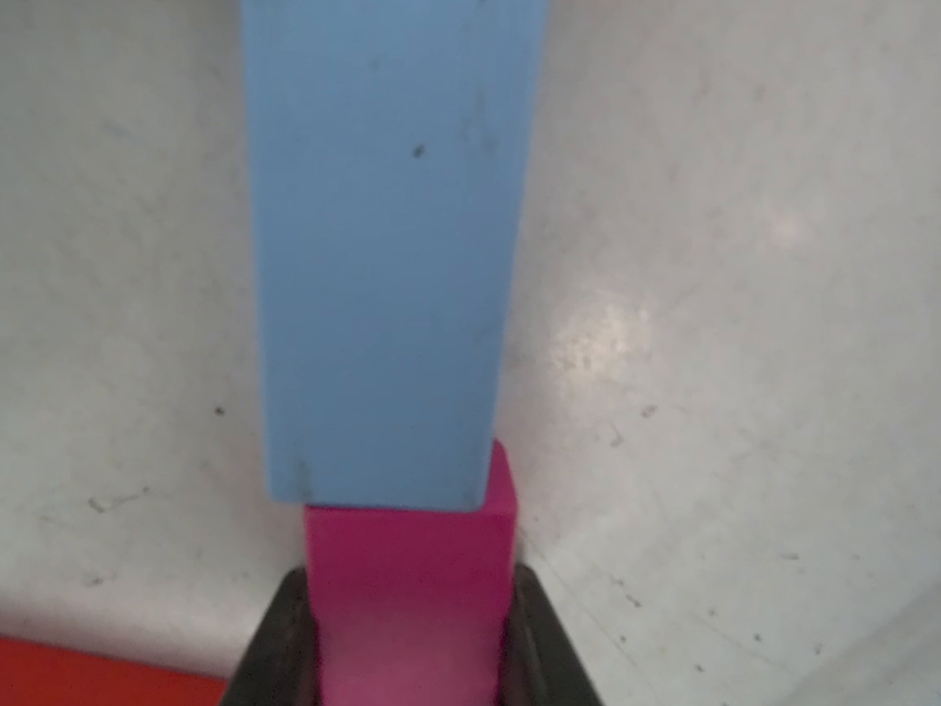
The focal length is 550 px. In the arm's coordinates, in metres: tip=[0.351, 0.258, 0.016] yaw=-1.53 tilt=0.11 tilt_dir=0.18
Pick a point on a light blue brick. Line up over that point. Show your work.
Light blue brick: at (383, 217)
Where the gripper would land: (420, 599)
Gap right in the picture ≈ -0.004 m
Gap up in the picture ≈ 0.066 m
Picture right, in the arm's axes = (cos(yaw), sin(yaw)) = (cos(-1.53), sin(-1.53)) = (0.041, -0.999)
Picture up, in the arm's axes = (-sin(yaw), cos(yaw)) = (0.999, 0.041)
Move = gap right × picture right + gap up × picture up = -0.004 × (0.041, -0.999) + 0.066 × (0.999, 0.041) = (0.066, 0.007) m
Goal = tip + move = (0.351, 0.258) + (0.066, 0.007) = (0.417, 0.265) m
Length of the move = √(0.066² + 0.007²) = 0.066 m
Lined up before moving (within 0.02 m)? 0.066 ≥ 0.02, so no
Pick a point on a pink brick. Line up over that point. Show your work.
Pink brick: at (410, 611)
Where the gripper would land: (420, 599)
Gap right in the picture ≈ -0.001 m
Gap up in the picture ≈ 0.013 m (as if seen from straight overhead; perspective puts the point's pixel below the landing spot)
Picture right, in the arm's axes = (cos(yaw), sin(yaw)) = (cos(-1.53), sin(-1.53)) = (0.041, -0.999)
Picture up, in the arm's axes = (-sin(yaw), cos(yaw)) = (0.999, 0.041)
Move = gap right × picture right + gap up × picture up = -0.001 × (0.041, -0.999) + 0.013 × (0.999, 0.041) = (0.013, 0.002) m
Goal = tip + move = (0.351, 0.258) + (0.013, 0.002) = (0.364, 0.260) m
Length of the move = √(0.013² + 0.002²) = 0.013 m
Lined up before moving (within 0.02 m)? 0.013 < 0.02, so yes
